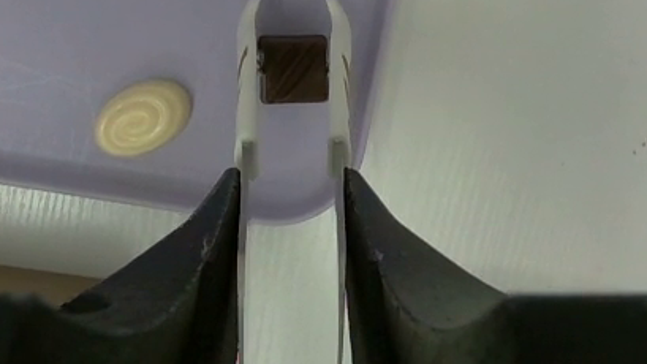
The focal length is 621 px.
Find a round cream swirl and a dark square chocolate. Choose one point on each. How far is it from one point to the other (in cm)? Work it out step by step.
Round cream swirl: pixel (143, 116), depth ≈ 23.4 cm
Dark square chocolate: pixel (293, 69), depth ≈ 23.1 cm
Difference in the image plane ≈ 6.0 cm
Depth difference = 23.4 - 23.1 = 0.3 cm
Total distance = √(difference in the image plane² + depth difference²) = √(6.0² + 0.3²) = 6.0 cm
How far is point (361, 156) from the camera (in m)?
0.252
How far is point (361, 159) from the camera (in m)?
0.253
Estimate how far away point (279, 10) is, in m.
0.245
